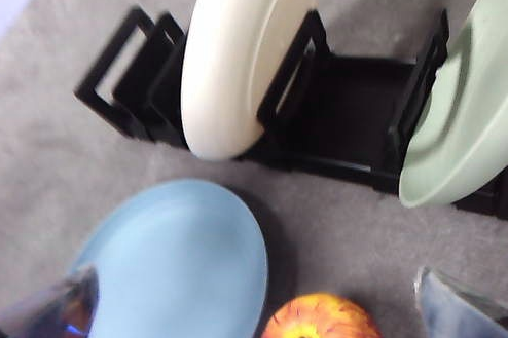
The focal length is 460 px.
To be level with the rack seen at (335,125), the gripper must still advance 10.7 in.
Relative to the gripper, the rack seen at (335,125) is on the right.
